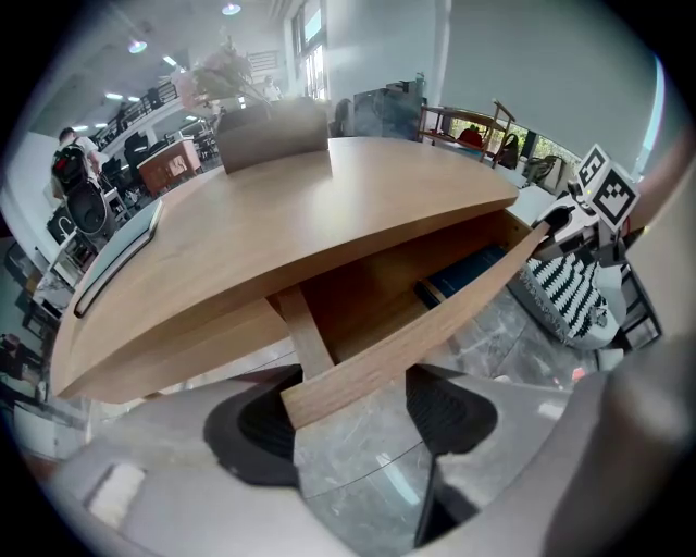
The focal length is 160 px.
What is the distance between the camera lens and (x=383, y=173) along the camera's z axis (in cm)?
15.0

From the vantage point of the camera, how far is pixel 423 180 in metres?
0.142

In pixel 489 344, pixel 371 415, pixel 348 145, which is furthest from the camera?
pixel 489 344

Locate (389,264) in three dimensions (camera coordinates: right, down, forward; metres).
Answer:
(0.046, -0.023, 0.196)

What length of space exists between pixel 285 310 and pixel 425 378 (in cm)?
9.9

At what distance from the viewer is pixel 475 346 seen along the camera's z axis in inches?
17.73

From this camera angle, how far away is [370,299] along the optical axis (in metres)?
0.162

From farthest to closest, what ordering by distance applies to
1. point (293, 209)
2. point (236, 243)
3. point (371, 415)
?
point (371, 415), point (293, 209), point (236, 243)

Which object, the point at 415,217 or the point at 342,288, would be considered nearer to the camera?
the point at 415,217

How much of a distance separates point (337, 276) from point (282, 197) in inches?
3.86

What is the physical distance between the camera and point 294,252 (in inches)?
2.96

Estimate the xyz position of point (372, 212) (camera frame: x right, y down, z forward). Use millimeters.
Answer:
(13, -44, 97)

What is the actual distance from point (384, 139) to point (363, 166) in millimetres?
362

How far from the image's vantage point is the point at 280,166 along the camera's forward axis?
0.188 m

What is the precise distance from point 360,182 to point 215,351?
0.216 m

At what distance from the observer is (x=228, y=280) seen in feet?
0.216

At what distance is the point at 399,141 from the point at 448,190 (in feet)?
1.276

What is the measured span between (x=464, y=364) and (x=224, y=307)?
589 millimetres

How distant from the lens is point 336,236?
0.082m

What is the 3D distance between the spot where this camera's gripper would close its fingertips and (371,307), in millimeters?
57

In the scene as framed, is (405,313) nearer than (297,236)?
No

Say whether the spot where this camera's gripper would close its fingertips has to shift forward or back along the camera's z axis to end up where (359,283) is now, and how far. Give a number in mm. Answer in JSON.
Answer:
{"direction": "forward", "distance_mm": 66}

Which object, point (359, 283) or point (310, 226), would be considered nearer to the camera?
point (310, 226)

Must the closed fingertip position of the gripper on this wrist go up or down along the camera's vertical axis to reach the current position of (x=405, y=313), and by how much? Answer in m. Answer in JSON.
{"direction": "up", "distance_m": 0.024}

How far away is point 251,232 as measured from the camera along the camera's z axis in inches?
3.48

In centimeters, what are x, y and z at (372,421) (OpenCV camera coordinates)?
(5.2, 35.2, 34.6)

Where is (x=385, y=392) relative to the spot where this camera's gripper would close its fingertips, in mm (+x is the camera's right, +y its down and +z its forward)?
(82, 239, 283)
